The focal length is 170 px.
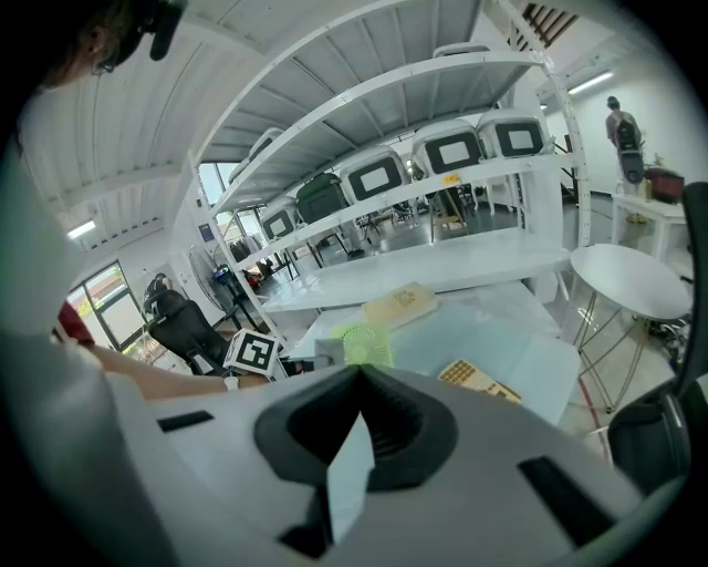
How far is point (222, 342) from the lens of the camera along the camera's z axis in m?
1.09

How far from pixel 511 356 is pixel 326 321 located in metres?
1.56

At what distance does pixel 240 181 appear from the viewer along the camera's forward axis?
695 millimetres

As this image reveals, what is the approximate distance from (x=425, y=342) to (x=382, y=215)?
522.1 cm

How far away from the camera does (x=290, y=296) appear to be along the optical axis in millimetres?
1201

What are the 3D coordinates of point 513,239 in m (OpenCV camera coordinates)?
(0.898, -0.276, 0.784)

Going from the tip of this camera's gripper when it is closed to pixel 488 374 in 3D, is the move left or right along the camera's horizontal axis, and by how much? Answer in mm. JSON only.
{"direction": "right", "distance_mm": 261}

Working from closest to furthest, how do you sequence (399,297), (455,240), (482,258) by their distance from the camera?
(399,297) < (482,258) < (455,240)

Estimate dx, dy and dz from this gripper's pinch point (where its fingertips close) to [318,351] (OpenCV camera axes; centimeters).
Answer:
(-9.2, 9.3, 25.1)

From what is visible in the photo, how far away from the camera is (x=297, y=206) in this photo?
0.95 m

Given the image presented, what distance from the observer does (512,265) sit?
58.8cm

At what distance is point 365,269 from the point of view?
1147 millimetres

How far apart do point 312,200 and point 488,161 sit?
87.1cm

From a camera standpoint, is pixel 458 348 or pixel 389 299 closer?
pixel 458 348

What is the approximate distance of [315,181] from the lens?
0.85m

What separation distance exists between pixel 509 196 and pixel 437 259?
306.3cm

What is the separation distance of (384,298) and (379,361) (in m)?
0.29

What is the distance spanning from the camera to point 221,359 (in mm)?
1033

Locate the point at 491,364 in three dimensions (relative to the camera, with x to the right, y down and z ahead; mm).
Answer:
(271, 165, 284)

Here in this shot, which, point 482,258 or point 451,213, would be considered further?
point 451,213

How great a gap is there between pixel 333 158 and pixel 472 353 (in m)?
1.39

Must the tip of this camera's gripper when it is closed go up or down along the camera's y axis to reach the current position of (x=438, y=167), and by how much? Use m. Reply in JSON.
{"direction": "up", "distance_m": 0.569}

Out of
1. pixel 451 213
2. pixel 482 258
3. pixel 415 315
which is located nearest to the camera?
pixel 415 315

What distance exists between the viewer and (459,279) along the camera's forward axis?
649mm

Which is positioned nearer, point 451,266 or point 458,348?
point 458,348

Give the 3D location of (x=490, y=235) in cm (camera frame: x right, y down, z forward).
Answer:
(86.9, -34.5, 96.0)

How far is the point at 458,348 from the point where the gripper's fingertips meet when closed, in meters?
0.36
